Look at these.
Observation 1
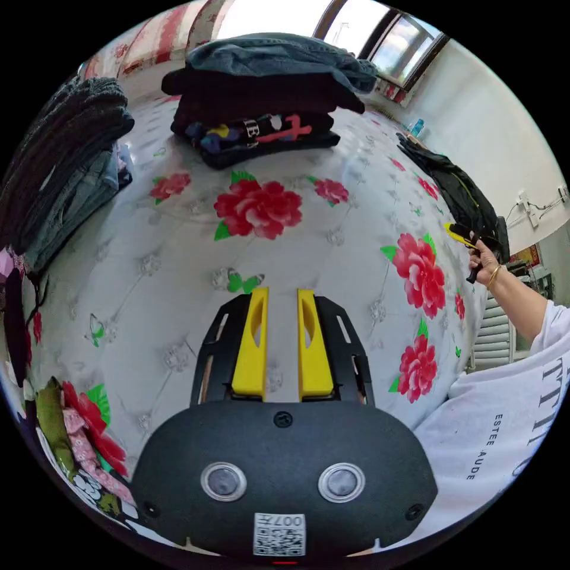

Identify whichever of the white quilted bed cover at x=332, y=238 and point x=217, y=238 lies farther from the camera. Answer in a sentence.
Looking at the white quilted bed cover at x=332, y=238 and point x=217, y=238, the one further back is the white quilted bed cover at x=332, y=238.
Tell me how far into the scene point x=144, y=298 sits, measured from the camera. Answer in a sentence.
Relative to the camera, point x=144, y=298 sits at a depth of 17.2 centimeters.
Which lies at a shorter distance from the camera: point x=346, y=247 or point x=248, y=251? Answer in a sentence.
Looking at point x=346, y=247 and point x=248, y=251, what sits nearer the lens is point x=248, y=251.
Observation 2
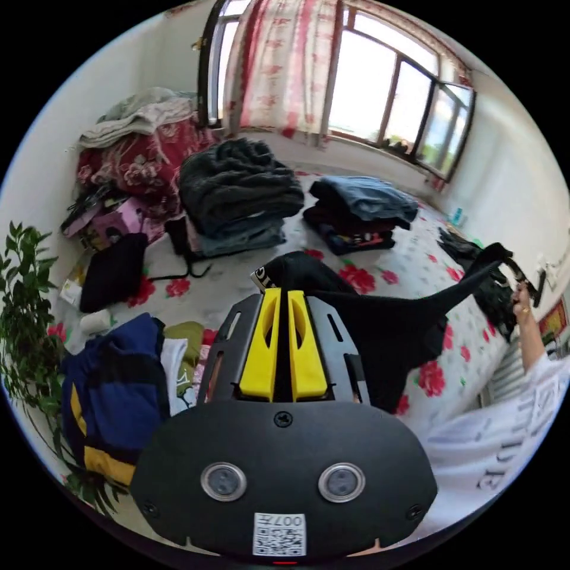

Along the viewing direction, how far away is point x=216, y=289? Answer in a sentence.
Measured from the camera, point x=216, y=289 is 46.0 centimeters away.
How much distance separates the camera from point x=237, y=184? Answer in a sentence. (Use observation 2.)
The distance from the camera to point x=237, y=184 is 34.0 centimeters.
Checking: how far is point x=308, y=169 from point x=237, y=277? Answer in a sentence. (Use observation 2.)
The direct distance between point x=308, y=169 and point x=237, y=277 works out to 133.9 centimeters.
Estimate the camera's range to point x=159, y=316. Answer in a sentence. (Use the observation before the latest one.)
Relative to the camera, point x=159, y=316 sits at a depth of 17.2 centimeters.
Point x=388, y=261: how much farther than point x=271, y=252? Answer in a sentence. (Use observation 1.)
The camera's distance to point x=388, y=261 is greater than its distance to point x=271, y=252 by 4.6 centimeters.
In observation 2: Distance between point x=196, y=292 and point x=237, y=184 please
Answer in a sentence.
The direct distance between point x=196, y=292 and point x=237, y=184 works out to 31.4 centimeters.
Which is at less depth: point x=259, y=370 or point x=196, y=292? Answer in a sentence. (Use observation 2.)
Between point x=259, y=370 and point x=196, y=292, the lens is nearest to point x=259, y=370.
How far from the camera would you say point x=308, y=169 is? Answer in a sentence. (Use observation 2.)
By my estimate, point x=308, y=169 is 126.6 centimeters from the camera.
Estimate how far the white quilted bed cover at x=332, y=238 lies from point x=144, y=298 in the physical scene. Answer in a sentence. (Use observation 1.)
Measured point to point, point x=144, y=298 and the white quilted bed cover at x=332, y=238 are 29.4 centimeters apart.
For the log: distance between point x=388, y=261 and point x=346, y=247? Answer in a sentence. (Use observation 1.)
The actual distance between point x=388, y=261 and point x=346, y=247 is close to 9.6 centimeters.
